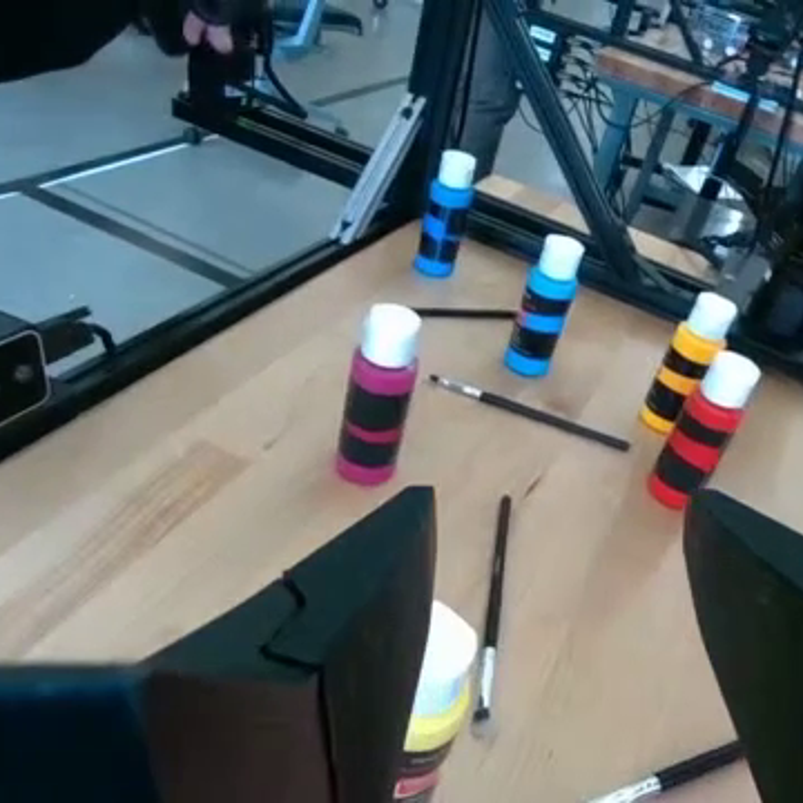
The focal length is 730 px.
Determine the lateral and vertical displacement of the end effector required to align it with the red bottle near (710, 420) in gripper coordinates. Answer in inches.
The sideways and vertical offset from the gripper's axis to the red bottle near (710, 420) is 4in to the right and 4in down.
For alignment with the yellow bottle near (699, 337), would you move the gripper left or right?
It's right for the yellow bottle near (699, 337).
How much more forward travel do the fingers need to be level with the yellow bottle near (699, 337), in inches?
About 14in along the axis.
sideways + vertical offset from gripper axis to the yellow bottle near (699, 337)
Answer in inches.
The gripper should go 5in to the right and 3in down.
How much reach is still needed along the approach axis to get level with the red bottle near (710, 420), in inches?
About 11in.
